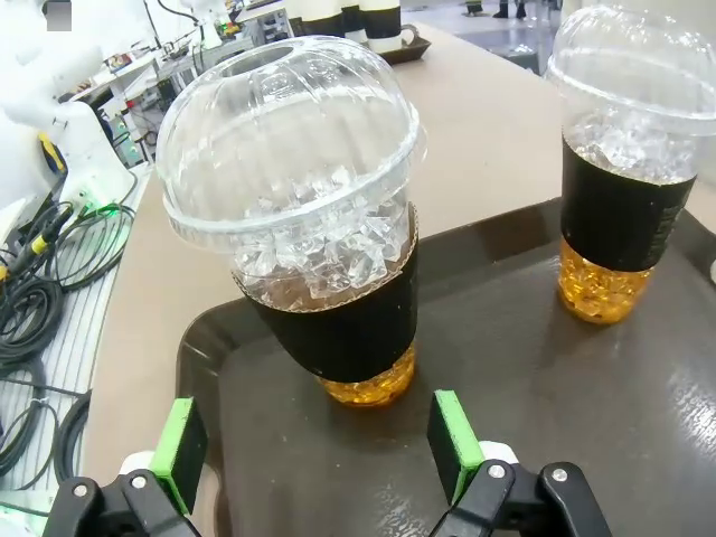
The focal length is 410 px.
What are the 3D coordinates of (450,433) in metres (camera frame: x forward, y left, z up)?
(0.101, -0.024, -0.041)

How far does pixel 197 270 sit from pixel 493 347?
0.256 meters

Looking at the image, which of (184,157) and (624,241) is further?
(624,241)

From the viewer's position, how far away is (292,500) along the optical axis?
189mm

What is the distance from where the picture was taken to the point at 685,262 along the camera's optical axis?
0.236m

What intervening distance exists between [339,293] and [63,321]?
66.5cm

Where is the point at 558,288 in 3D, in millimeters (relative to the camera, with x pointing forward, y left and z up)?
(249, -134, -6)

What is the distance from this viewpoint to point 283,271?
0.414 feet

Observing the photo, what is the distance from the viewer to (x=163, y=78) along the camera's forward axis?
203.8 centimetres

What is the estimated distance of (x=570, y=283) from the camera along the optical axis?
0.734ft

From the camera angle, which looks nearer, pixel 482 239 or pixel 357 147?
pixel 357 147

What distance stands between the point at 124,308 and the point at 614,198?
0.378m

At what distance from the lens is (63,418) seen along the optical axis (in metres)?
0.422

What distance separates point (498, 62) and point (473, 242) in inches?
18.63

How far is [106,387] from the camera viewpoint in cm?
26.5

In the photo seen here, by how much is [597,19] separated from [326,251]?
15.0cm

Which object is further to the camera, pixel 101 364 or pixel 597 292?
pixel 101 364

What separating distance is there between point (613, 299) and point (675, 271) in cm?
9.2

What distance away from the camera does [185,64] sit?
1992 mm

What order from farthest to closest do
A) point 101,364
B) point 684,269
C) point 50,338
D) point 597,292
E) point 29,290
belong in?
point 29,290
point 50,338
point 101,364
point 684,269
point 597,292

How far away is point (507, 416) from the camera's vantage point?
0.655ft

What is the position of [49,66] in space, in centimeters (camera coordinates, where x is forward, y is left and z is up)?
(55.4, 61.7, 42.3)

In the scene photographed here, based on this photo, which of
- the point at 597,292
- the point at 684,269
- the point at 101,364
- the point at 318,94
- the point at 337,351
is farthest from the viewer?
the point at 101,364
